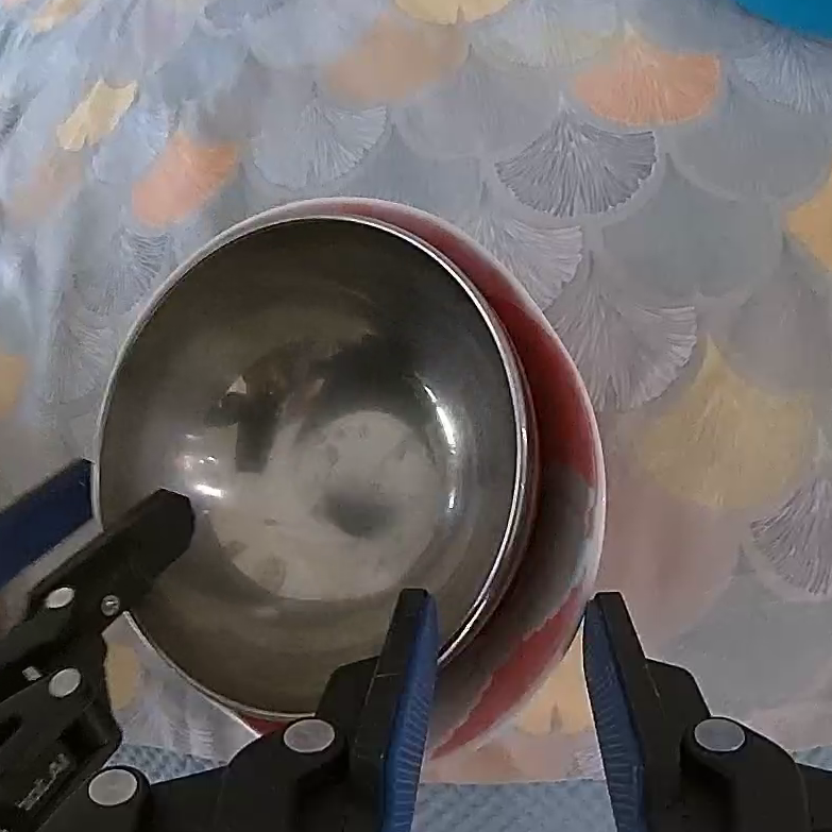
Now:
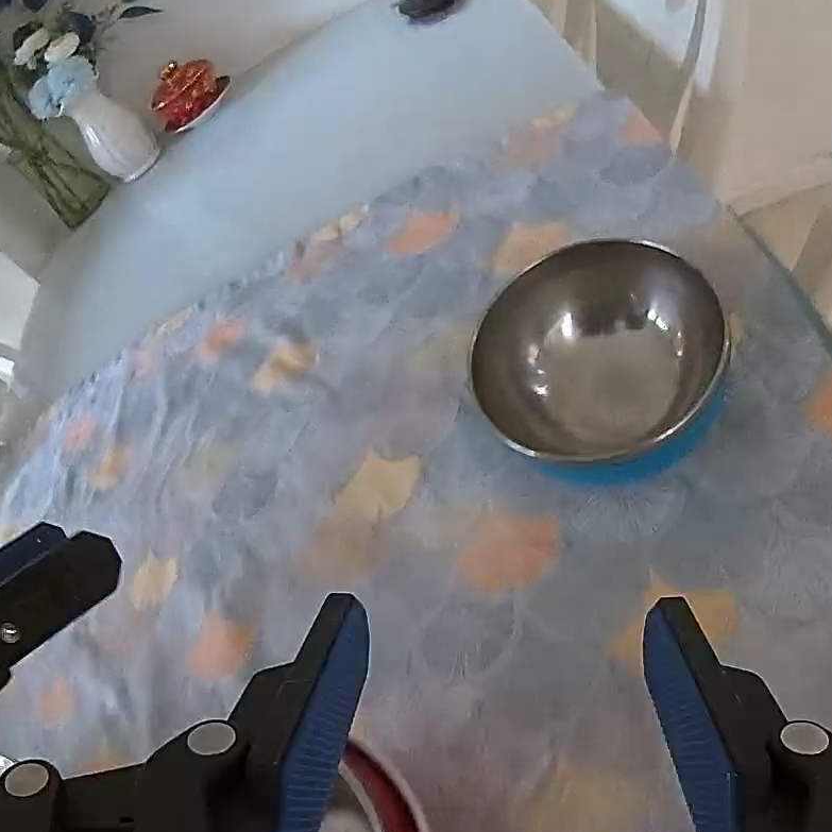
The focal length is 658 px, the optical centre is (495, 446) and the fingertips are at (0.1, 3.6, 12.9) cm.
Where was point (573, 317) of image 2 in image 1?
out of view
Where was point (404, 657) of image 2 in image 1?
[478, 187]
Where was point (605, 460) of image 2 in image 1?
out of view
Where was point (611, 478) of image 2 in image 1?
[804, 21]
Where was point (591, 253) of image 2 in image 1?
out of view
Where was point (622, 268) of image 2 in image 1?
out of view
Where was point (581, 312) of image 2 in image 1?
out of view
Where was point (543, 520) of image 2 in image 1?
[700, 58]
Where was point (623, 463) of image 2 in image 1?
out of view
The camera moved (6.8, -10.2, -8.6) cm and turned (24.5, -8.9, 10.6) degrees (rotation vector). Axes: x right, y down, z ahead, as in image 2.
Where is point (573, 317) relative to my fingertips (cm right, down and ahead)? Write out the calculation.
In image 1: out of view, so can't triangulate
Depth ≈ 31.4 cm
Right of the camera ≈ 3.8 cm
Down from the camera ≈ -6.3 cm
Offset = (right, down, depth) − fingertips = (3.8, -6.3, 31.4) − (0.1, 3.6, 12.9) = (3.7, -9.9, 18.5) cm
Between the fingers? no
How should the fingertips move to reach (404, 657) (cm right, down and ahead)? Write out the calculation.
In image 1: (478, 187)
Lens distortion: too large to triangulate
Depth ≈ 31.9 cm
Right of the camera ≈ -4.6 cm
Down from the camera ≈ 10.7 cm
Offset = (right, down, depth) − fingertips = (-4.6, 10.7, 31.9) − (0.1, 3.6, 12.9) = (-4.7, 7.1, 19.0) cm
Between the fingers? no
